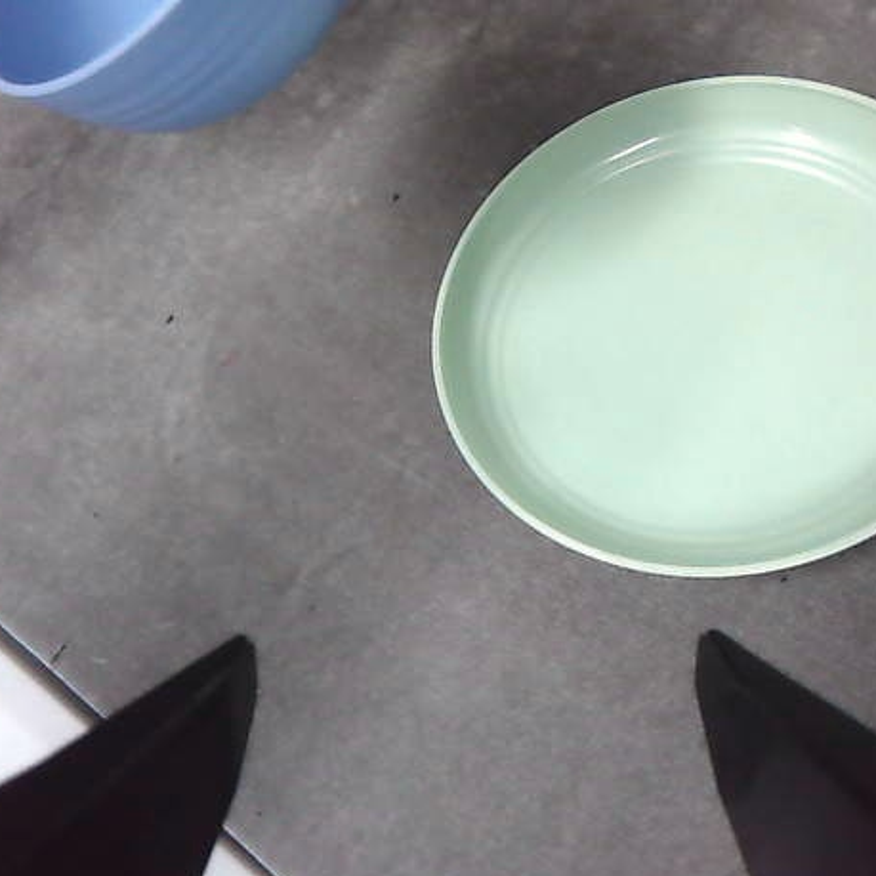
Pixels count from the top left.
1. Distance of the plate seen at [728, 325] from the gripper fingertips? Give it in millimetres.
238 mm
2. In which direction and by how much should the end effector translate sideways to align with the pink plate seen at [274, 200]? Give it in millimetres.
Pink plate not visible
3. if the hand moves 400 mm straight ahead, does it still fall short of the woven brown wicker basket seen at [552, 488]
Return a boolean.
Woven brown wicker basket not visible
